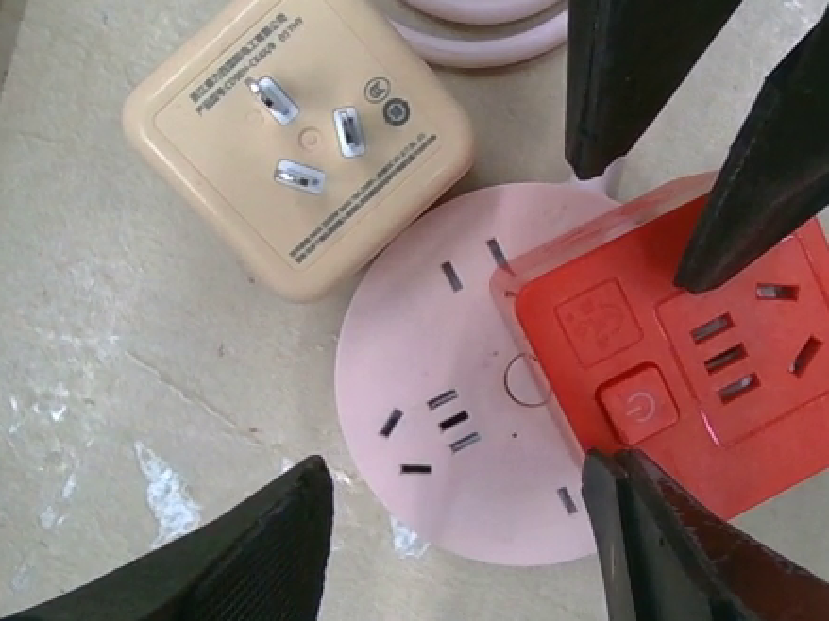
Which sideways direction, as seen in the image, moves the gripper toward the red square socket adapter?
right
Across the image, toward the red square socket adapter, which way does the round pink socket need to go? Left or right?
right
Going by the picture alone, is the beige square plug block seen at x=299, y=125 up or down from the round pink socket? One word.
up
